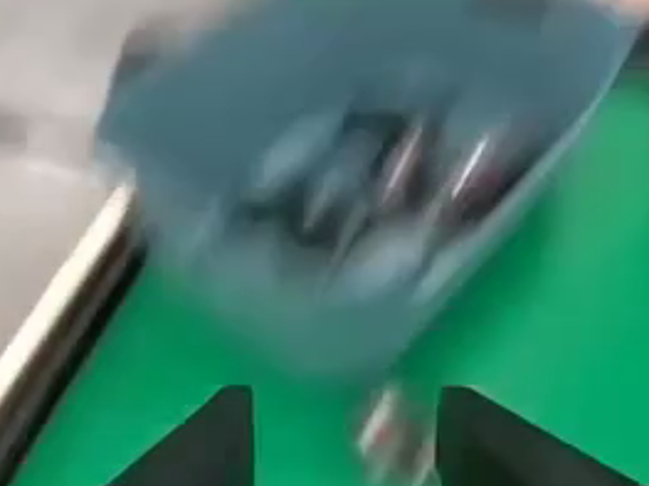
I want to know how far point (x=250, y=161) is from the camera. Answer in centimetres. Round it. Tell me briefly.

Point (x=250, y=161) is at a depth of 49 cm.

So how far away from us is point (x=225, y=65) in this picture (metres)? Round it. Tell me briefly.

The range from the camera to point (x=225, y=65) is 0.44 m.

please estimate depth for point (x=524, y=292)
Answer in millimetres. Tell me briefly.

The estimated depth of point (x=524, y=292) from the camera is 446 mm.

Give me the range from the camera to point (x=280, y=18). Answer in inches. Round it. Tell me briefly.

In this image, the depth of point (x=280, y=18) is roughly 18 in.

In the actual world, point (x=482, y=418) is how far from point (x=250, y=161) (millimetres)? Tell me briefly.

Taking depth into account, point (x=482, y=418) and point (x=250, y=161) are 411 mm apart.

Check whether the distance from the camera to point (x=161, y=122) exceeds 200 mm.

yes

